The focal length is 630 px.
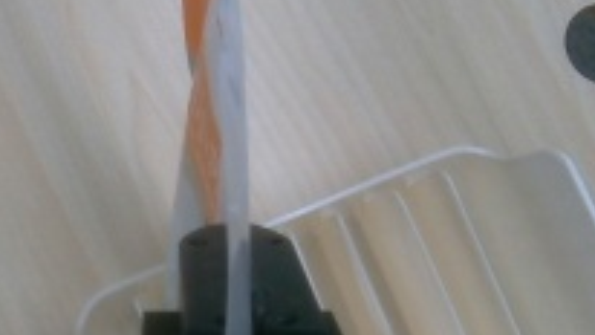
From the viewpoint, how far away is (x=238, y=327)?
82mm

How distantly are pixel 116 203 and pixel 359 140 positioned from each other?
0.144 metres

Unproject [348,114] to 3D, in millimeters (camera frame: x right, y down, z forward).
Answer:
(27, -30, 379)

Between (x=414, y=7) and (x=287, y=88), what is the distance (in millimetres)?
90

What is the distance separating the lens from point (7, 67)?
34.9 cm

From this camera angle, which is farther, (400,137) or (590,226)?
(400,137)

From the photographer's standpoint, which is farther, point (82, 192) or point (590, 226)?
point (82, 192)

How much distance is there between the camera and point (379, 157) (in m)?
0.378

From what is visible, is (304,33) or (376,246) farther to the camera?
(304,33)

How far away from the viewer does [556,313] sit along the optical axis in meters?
0.322

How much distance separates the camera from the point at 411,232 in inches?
12.96

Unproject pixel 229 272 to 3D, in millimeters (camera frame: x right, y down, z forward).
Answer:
(-10, 15, 91)

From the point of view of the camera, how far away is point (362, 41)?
0.390 meters

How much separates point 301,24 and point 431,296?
171 mm

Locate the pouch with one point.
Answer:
[206, 102]

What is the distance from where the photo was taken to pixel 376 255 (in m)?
0.332

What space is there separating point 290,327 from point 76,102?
306 mm

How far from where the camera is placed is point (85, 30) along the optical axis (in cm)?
36.2
